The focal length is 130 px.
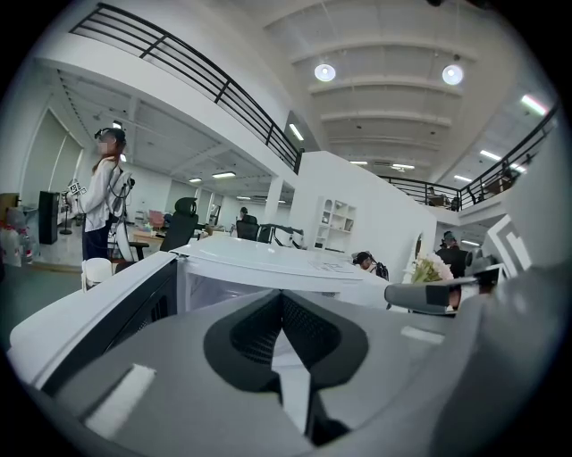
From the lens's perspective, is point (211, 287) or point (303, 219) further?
point (303, 219)

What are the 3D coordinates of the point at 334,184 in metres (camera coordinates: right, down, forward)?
(1.306, -1.088, 3.226)

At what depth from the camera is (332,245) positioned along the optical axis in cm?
301.2

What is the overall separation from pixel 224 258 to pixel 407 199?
3787mm

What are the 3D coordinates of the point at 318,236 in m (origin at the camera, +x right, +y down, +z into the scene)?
(0.798, 0.229, 2.990)

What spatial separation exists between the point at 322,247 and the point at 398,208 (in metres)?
2.019

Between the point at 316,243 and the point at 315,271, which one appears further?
the point at 316,243

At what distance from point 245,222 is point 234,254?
7.938 feet

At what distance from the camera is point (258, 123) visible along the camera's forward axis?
2615mm

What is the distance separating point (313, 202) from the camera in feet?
11.443

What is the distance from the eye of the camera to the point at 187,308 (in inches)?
7.09

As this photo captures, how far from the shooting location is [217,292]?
15.90 inches

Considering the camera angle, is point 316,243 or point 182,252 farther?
point 316,243

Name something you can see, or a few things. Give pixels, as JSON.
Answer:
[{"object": "microwave", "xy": [268, 258]}]

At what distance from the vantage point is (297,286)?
211 millimetres

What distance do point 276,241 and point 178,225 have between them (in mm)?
1937

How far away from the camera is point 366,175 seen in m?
2.902

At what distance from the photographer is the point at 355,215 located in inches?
116.24
